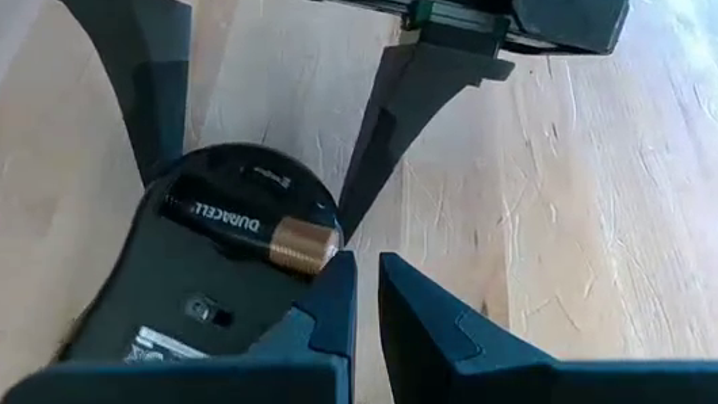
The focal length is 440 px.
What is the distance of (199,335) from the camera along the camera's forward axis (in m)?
0.113

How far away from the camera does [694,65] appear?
0.824 feet

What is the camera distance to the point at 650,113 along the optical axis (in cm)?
23.0

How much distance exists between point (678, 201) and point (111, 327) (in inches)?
9.22

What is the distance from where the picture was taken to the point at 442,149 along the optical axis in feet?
0.651

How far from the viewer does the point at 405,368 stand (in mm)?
77

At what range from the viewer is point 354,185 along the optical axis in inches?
5.70

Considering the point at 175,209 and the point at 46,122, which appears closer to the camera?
the point at 175,209

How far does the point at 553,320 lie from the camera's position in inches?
6.81

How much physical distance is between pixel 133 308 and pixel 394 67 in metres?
0.100

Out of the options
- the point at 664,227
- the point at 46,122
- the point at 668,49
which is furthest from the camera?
the point at 668,49

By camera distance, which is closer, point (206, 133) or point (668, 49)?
point (206, 133)

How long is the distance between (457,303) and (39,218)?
15.6 centimetres

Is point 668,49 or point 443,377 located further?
point 668,49

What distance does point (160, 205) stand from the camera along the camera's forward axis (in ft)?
0.410

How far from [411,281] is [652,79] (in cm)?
22.7

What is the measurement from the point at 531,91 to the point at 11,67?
0.786 feet

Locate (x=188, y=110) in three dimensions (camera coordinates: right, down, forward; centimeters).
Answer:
(-7.3, -3.9, 18.5)

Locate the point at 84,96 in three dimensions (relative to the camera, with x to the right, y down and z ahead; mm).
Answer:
(-117, -45, 178)

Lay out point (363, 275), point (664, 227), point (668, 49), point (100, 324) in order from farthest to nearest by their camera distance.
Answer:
point (668, 49), point (664, 227), point (100, 324), point (363, 275)

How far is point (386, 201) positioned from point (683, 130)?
0.163 m

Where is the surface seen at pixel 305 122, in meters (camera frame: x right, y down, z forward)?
(-0.024, -0.035, 0.192)

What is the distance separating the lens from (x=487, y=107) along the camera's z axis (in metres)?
0.213
